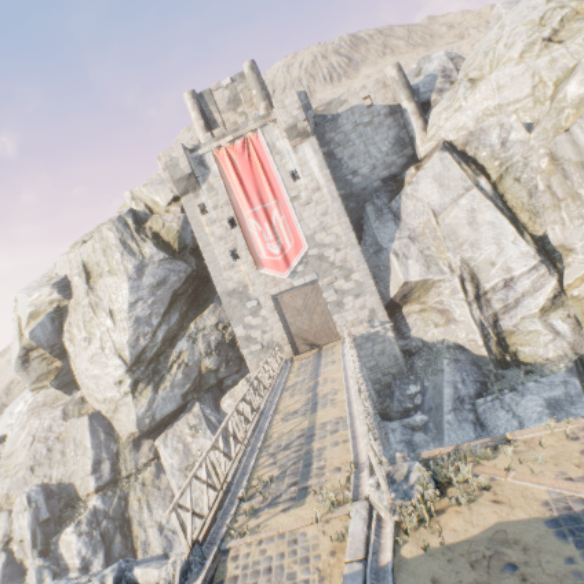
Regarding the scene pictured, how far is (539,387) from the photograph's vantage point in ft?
68.0

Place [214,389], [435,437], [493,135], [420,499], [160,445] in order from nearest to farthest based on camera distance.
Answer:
[420,499]
[435,437]
[493,135]
[160,445]
[214,389]

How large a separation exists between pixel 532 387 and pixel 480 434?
316 centimetres

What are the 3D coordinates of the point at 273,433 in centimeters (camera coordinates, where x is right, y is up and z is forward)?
(-68, -476, 1498)

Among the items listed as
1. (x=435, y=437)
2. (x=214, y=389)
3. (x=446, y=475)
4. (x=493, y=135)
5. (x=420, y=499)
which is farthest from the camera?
(x=214, y=389)

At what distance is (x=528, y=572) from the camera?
6.24 meters

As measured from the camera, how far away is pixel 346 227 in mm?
26338

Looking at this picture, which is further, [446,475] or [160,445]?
[160,445]

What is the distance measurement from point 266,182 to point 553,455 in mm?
21179

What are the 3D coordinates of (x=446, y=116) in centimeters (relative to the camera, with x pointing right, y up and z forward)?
(900, 1038, 2667)

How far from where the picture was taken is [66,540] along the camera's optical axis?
2492 centimetres

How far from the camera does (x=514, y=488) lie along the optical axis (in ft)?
26.4

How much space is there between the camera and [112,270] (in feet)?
94.5

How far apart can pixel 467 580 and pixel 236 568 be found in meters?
4.40

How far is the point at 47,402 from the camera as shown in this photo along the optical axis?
108ft

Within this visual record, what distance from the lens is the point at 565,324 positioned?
71.2 feet

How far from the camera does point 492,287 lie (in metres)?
23.7

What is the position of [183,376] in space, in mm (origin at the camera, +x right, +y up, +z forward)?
(-7090, -5453, 28142)

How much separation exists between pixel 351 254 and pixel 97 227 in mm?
21237

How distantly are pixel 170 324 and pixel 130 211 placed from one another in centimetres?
908

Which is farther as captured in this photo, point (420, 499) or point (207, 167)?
point (207, 167)

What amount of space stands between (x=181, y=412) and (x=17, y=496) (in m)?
12.0

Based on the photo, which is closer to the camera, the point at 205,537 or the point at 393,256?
the point at 205,537
